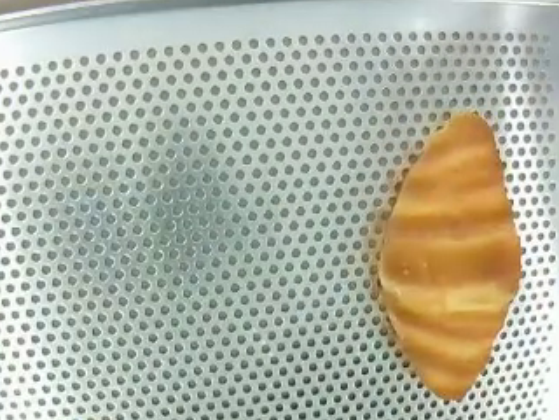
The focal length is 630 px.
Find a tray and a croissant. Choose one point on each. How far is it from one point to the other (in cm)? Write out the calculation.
Tray: at (130, 235), depth ~ 30.2 cm
Croissant: at (451, 258), depth ~ 28.6 cm
Difference across the image ~ 15.3 cm
Depth difference = 30.2 - 28.6 = 1.6 cm
Distance = sqrt(difference across the image**2 + depth difference**2) = sqrt(15.3**2 + 1.6**2) = 15.4 cm
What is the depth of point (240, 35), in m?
0.291
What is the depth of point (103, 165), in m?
0.295
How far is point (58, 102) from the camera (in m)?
0.283
